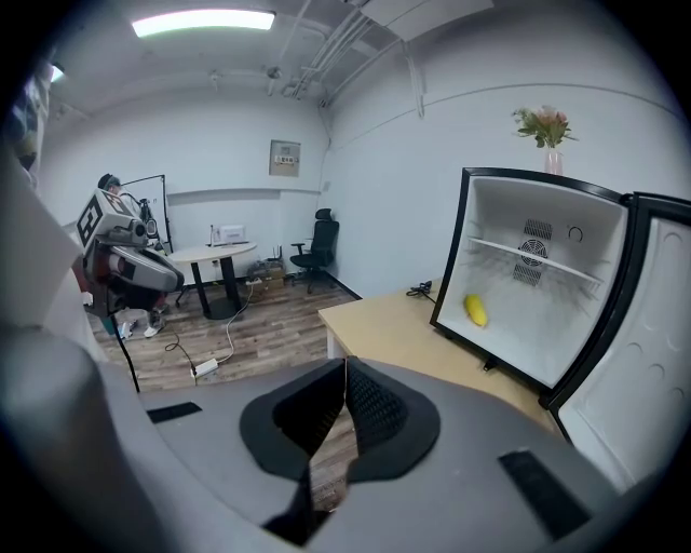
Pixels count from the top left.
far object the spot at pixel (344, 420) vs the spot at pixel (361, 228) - The spot at pixel (361, 228).
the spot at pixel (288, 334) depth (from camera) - 1439 millimeters.
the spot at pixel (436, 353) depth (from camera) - 388 millimeters.
